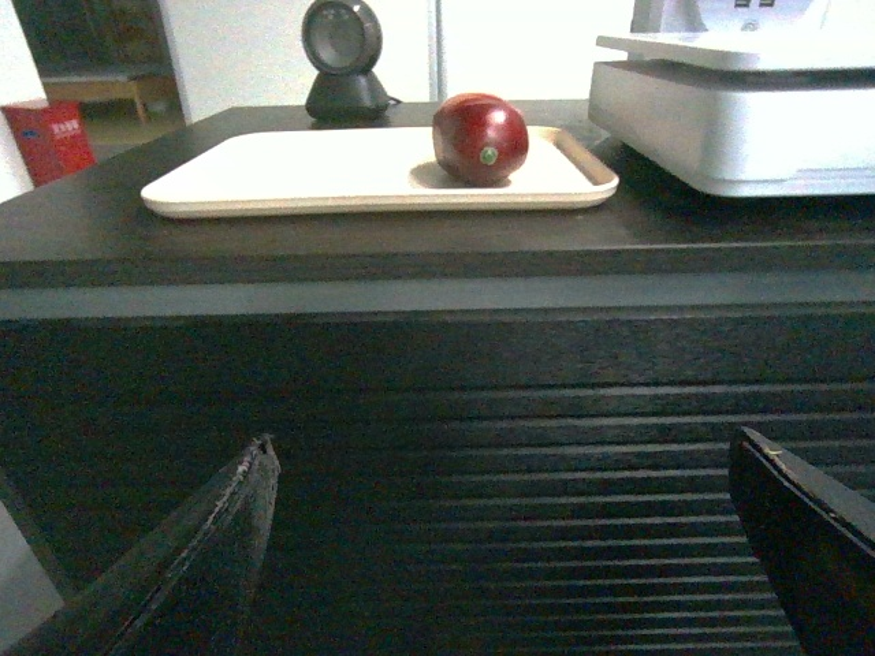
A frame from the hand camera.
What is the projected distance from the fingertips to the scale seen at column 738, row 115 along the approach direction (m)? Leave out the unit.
0.225
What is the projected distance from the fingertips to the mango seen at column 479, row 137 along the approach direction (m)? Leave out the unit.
0.288
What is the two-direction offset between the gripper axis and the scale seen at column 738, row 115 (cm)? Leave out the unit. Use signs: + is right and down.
[14.1, -2.7]
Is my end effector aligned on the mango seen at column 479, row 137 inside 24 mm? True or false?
True.
